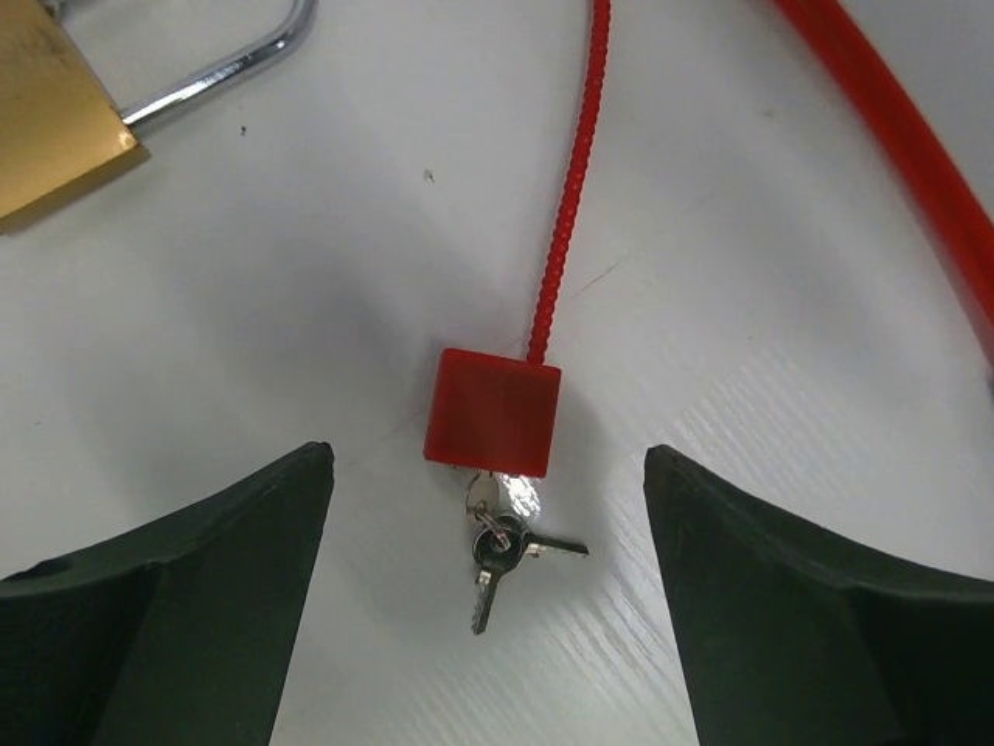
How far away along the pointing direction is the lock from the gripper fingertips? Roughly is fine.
69 mm
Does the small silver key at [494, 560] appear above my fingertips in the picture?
no
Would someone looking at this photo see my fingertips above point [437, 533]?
yes
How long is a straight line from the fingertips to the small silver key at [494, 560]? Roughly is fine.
40 mm
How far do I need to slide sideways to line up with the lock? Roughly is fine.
111 mm left
